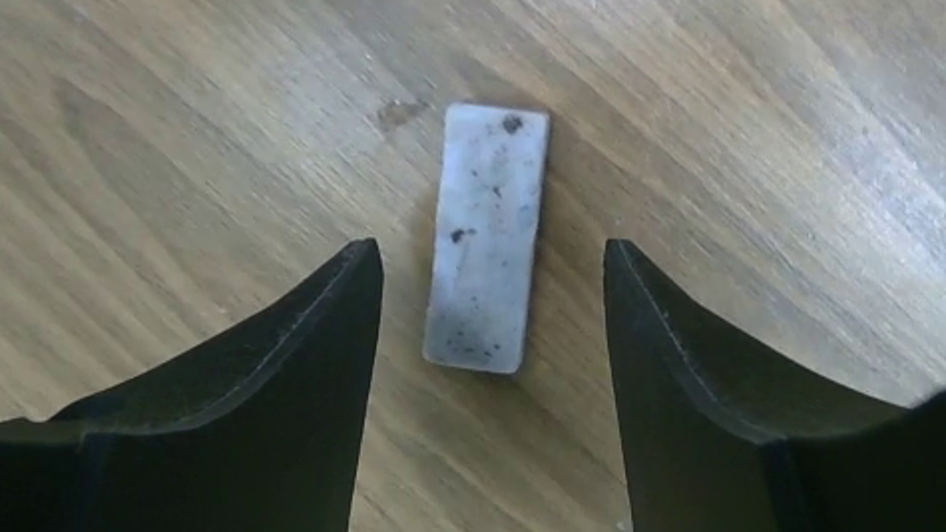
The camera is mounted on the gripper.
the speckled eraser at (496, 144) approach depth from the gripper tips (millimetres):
21
